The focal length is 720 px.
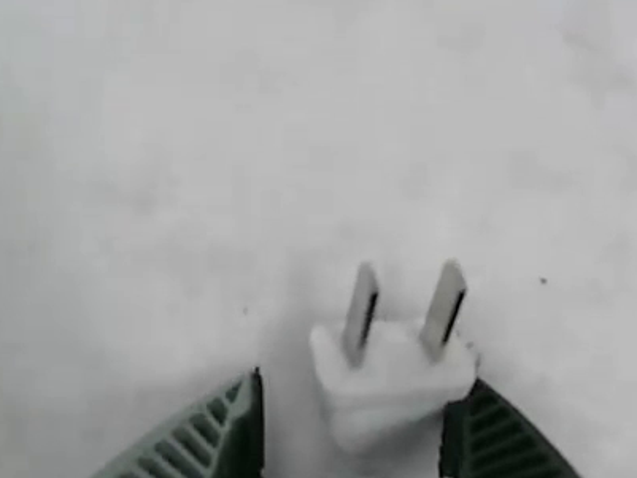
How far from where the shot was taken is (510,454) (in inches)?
3.77

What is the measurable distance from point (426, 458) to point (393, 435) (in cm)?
1.1

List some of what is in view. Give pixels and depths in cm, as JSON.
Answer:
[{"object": "white two-prong plug", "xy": [393, 378], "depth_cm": 11.0}]

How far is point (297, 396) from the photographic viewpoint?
0.140 meters

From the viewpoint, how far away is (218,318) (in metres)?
0.135

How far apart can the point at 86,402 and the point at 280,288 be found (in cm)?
4.6

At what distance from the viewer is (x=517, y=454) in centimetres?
9.6

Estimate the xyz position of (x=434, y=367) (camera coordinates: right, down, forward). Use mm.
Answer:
(18, 20, 110)

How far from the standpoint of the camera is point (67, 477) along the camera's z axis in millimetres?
145

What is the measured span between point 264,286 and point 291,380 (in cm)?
2.0

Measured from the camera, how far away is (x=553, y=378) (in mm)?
138

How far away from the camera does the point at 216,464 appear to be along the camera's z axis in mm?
104

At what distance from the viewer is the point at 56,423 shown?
14.1 centimetres

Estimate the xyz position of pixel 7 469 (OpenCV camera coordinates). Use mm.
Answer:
(-64, 47, 145)

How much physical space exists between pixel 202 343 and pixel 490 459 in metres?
0.061
